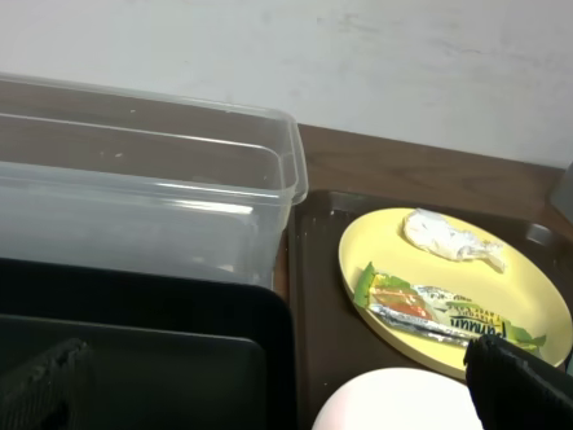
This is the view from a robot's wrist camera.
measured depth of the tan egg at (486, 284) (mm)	Tan egg not found
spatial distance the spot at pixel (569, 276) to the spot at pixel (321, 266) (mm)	250
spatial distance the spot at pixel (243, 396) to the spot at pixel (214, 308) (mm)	57
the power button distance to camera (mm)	Not in view
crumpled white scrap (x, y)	(450, 236)
